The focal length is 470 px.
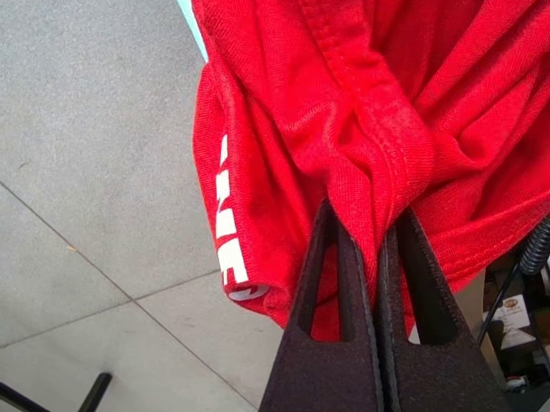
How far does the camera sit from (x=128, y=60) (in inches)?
21.42

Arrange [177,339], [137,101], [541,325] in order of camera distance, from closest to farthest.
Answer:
[541,325]
[137,101]
[177,339]

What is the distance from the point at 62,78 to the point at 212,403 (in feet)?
2.577

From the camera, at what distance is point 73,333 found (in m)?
0.877

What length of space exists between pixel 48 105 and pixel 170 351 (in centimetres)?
52.8

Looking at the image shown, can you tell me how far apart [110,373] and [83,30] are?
70.8 centimetres

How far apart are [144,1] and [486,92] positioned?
459 millimetres

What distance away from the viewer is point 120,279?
0.779 meters

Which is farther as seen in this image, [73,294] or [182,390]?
[182,390]

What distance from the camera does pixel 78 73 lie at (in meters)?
0.556

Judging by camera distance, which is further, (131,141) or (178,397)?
(178,397)

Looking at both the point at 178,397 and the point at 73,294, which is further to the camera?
the point at 178,397

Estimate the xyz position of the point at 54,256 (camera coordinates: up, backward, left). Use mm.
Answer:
(-81, -750, 340)

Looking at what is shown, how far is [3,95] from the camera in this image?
22.77 inches

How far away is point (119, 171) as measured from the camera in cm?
64.3

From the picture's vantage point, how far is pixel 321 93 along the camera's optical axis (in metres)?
0.124

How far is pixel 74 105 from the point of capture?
584 mm

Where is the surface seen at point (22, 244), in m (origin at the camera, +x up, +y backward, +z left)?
(-0.060, -0.734, 0.379)

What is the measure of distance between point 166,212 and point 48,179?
6.18 inches

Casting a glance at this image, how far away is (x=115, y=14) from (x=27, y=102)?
163 mm

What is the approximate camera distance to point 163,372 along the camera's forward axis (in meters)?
0.969

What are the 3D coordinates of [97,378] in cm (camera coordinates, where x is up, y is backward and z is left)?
(-35.8, -98.2, 36.6)

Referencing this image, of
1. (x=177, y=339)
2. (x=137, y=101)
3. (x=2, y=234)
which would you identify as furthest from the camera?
(x=177, y=339)
